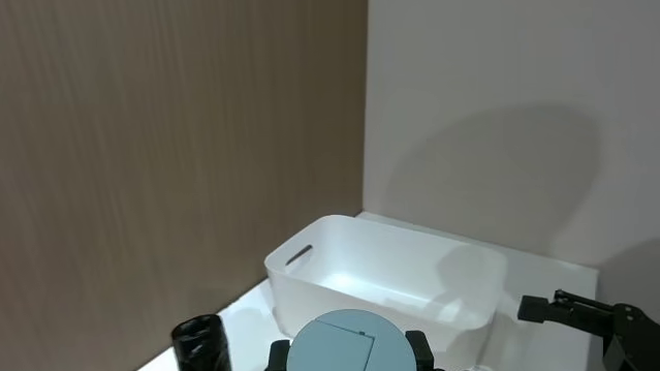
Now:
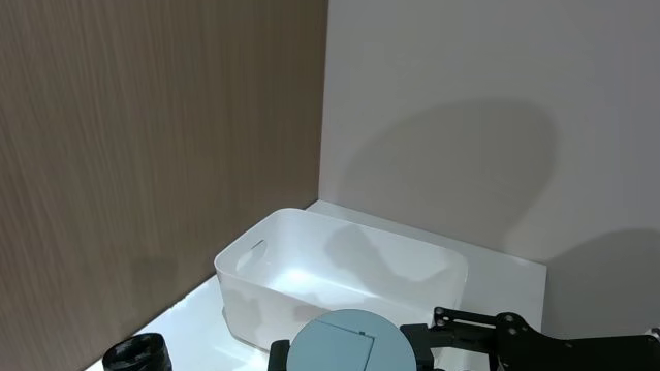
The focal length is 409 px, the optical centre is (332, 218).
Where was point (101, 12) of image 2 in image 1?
[170, 45]
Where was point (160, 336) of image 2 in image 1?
[218, 317]
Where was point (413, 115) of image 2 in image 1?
[452, 124]
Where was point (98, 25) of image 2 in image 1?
[168, 55]
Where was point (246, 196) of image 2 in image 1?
[294, 206]
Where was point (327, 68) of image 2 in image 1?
[369, 85]
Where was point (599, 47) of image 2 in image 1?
[639, 45]
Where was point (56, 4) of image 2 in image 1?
[136, 40]
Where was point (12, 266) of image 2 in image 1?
[97, 260]
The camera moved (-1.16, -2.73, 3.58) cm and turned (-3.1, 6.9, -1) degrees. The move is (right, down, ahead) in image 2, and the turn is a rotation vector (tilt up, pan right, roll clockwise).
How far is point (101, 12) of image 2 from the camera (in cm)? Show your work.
Match in image 1: (170, 45)
Lens distortion: small
Without the rotation = (170, 45) rotated by (3.1, -6.9, 1) degrees = (108, 4)
Disparity in y = 4 - 12 = -8 px, too small to triangulate
Estimated depth ~ 39.9 cm
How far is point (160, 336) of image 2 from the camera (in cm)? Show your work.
Match in image 1: (218, 317)
Lens distortion: small
Without the rotation = (218, 317) rotated by (3.1, -6.9, 1) degrees = (163, 295)
Disparity in y = 295 - 336 = -41 px
Pixels from centre = 295 - 218 = 77 px
Depth = (focal length * move down - pixels from centre * move ahead) / disparity = (409 * (-2.73) - 77 * 3.58) / (-41) = (-1116.57 - 275.66) / (-41) = -1392.23 / (-41) = 34.0 cm
